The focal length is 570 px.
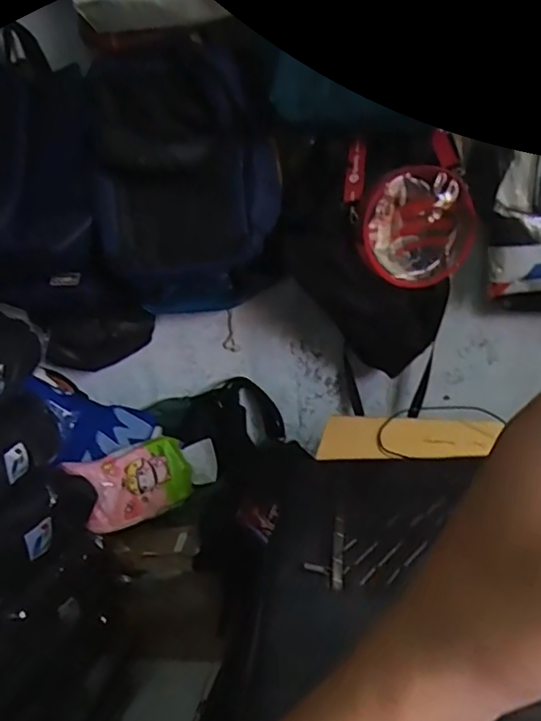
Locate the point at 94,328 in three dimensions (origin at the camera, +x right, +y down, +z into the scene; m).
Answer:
(-0.408, -0.074, 1.322)

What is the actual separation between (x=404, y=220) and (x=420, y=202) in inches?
1.73

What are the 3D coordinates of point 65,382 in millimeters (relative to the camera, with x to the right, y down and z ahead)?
(-518, 56, 1440)

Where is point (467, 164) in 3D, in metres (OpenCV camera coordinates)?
(0.386, -0.383, 1.116)

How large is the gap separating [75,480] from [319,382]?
605mm

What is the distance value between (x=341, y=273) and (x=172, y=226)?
0.341 m

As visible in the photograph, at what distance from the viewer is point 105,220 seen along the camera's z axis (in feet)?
3.498

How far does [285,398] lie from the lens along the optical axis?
1.412m

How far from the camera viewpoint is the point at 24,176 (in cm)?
113.4

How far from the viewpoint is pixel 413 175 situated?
3.302ft

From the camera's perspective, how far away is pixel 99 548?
115.1 centimetres

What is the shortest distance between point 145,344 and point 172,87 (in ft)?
1.904

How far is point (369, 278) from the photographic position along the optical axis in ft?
3.416

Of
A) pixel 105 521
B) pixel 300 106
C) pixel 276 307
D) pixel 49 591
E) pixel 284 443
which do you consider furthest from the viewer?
pixel 284 443

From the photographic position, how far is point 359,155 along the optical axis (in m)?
1.041

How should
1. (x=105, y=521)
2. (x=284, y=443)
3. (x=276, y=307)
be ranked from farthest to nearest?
1. (x=284, y=443)
2. (x=276, y=307)
3. (x=105, y=521)

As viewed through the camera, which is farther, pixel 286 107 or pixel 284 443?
pixel 284 443

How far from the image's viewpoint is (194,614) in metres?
1.279

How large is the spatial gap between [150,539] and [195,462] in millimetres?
191

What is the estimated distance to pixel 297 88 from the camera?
0.913 m

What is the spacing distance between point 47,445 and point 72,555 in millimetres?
214

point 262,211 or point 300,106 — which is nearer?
point 300,106

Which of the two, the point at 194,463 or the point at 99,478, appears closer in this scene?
the point at 99,478
